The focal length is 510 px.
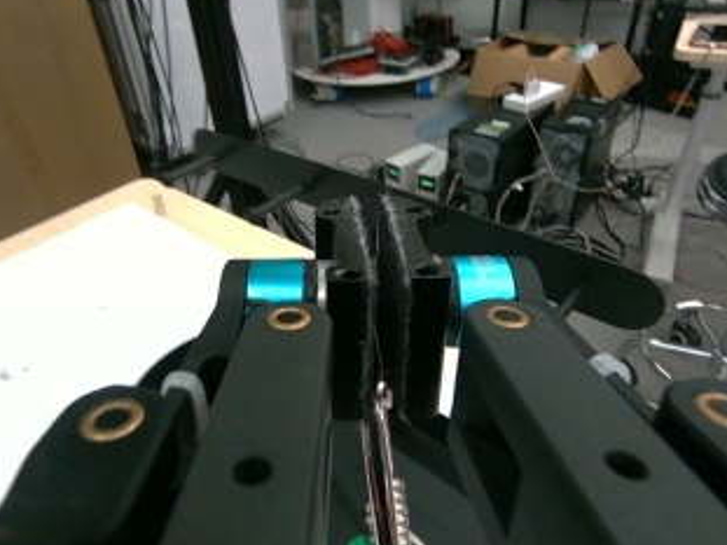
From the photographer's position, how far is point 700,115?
140.3 cm

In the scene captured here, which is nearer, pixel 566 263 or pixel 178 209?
pixel 566 263

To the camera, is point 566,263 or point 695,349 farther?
point 695,349

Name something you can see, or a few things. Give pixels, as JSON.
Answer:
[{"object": "thin metal ring", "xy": [377, 454]}]

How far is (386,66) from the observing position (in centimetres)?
270.0

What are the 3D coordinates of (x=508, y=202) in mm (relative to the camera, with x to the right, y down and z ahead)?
(450, -219, 1620)

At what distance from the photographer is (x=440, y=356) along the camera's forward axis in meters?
0.09

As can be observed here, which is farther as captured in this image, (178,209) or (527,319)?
(178,209)

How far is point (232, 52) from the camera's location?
128.7 cm

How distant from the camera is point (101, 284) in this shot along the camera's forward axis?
493 millimetres

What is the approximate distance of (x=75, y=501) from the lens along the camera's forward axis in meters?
0.04

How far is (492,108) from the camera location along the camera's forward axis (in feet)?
5.28

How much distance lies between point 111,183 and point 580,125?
1.64 m

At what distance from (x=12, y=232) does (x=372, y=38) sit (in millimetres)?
2046

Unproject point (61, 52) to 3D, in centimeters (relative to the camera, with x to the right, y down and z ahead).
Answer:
(-98.1, -71.7, 157.3)

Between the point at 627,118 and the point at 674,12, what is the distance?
49.0 cm

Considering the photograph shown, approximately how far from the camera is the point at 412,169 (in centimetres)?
177.7

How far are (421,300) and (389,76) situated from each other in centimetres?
277.6
